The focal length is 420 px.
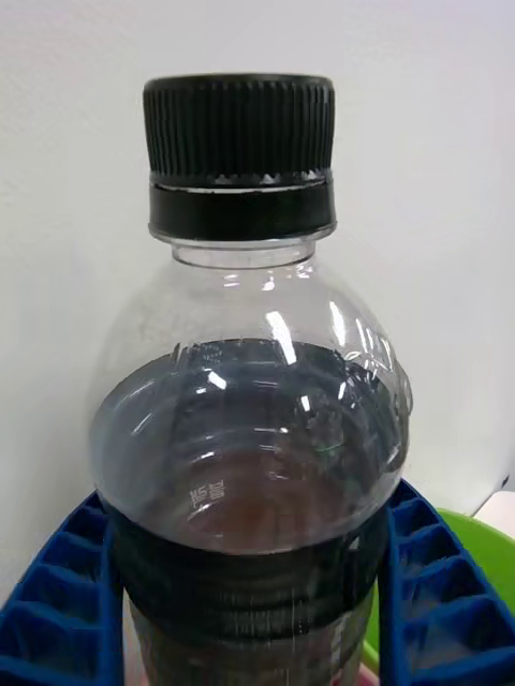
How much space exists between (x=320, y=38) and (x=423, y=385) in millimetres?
302

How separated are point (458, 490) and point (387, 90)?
52.8 centimetres

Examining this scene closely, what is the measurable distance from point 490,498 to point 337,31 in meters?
0.759

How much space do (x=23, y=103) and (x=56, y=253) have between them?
0.188ft

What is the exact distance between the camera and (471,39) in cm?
30.4

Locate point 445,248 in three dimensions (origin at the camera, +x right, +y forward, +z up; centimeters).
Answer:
(16.3, 36.0, 8.3)

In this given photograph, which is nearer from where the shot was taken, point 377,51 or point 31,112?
point 31,112

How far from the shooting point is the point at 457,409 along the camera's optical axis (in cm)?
48.8

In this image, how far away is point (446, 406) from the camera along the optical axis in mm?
462

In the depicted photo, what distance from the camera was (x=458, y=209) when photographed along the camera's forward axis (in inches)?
14.01

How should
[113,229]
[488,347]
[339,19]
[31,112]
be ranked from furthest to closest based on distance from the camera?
1. [488,347]
2. [339,19]
3. [113,229]
4. [31,112]

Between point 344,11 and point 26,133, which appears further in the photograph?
point 344,11

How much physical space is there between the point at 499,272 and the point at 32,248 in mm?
453

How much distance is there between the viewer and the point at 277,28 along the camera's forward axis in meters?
0.211

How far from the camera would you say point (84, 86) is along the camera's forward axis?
0.558 feet

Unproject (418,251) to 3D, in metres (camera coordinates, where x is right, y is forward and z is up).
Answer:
(0.129, 0.333, 0.074)

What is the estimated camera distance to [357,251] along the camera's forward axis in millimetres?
285

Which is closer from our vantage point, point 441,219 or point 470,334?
point 441,219

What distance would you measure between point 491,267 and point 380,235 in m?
0.210

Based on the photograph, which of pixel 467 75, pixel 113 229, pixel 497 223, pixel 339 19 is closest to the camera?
pixel 113 229

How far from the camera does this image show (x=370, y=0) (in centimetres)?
23.8

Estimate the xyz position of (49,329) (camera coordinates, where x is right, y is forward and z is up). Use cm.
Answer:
(-9.1, 18.6, 0.7)

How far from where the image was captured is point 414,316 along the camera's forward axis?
0.356m
